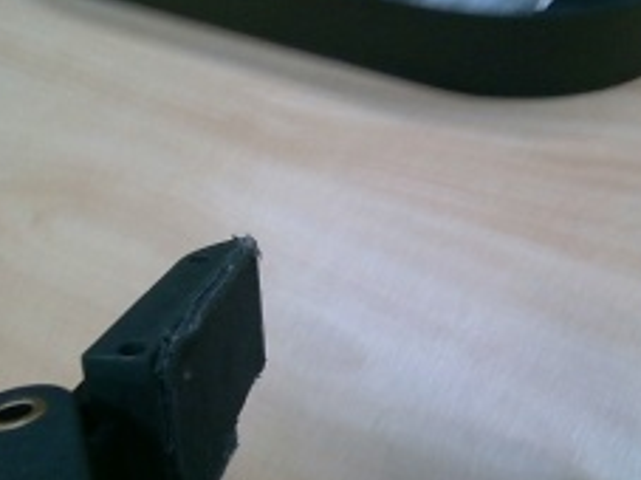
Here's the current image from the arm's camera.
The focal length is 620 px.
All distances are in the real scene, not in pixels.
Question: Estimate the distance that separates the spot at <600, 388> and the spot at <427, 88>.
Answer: 11.0 cm

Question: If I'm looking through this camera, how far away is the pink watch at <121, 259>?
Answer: not visible

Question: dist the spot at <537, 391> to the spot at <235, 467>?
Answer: 6.6 cm

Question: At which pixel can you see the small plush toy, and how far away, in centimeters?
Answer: not in frame

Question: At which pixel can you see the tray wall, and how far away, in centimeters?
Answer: <498, 60>, 17.6 cm

